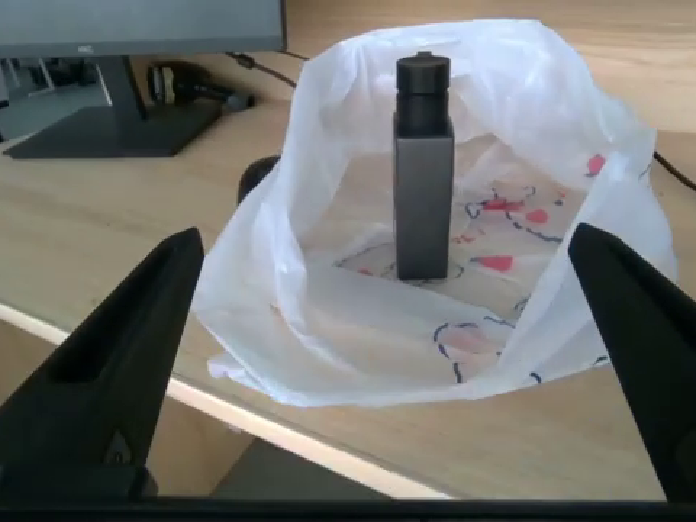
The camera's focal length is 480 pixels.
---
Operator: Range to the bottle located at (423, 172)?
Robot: ~0.280 m
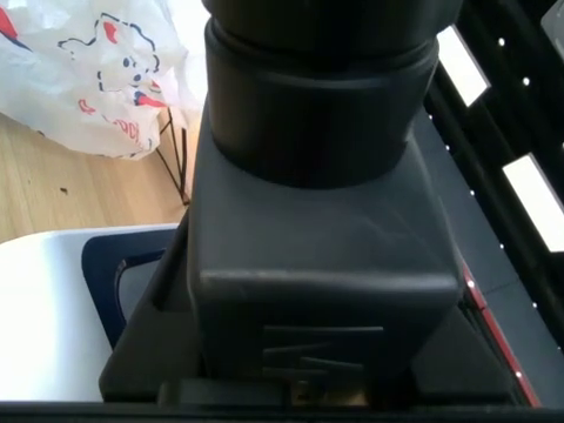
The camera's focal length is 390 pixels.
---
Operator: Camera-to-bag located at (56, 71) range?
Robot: ~0.169 m
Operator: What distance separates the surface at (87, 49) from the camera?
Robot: ~0.173 m
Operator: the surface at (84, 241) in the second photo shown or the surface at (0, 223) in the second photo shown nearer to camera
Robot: The surface at (84, 241) in the second photo shown
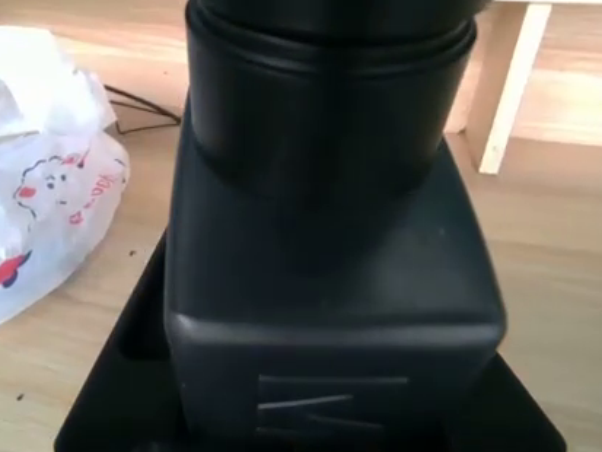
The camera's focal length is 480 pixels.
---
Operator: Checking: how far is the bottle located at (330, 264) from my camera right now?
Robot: ~0.058 m
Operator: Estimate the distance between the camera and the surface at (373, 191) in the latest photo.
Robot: ~0.064 m
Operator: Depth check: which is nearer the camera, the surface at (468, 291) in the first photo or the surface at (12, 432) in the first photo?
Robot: The surface at (12, 432) in the first photo
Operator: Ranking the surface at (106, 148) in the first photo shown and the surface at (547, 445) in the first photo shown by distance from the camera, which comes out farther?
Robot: The surface at (106, 148) in the first photo shown
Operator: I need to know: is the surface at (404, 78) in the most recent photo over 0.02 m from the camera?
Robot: Yep
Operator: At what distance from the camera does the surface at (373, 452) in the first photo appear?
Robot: ~0.222 m
